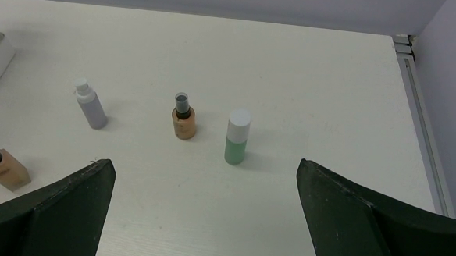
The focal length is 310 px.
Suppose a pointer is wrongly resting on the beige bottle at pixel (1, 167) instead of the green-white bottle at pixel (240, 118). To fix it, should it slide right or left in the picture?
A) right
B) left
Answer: A) right
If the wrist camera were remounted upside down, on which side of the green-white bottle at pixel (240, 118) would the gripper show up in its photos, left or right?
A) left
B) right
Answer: B) right
